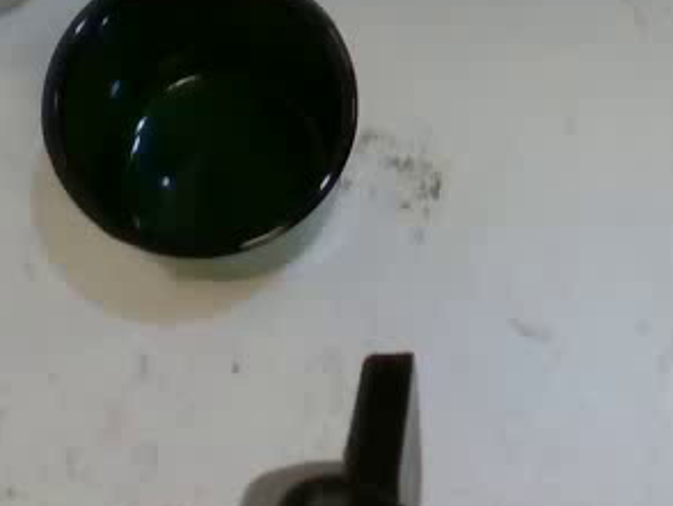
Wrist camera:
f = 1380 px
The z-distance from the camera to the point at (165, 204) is 49.1 cm.
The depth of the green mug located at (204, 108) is 49.4 cm.
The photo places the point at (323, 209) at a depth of 49.1 cm.
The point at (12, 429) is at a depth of 47.9 cm.
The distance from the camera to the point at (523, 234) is 49.0 cm.
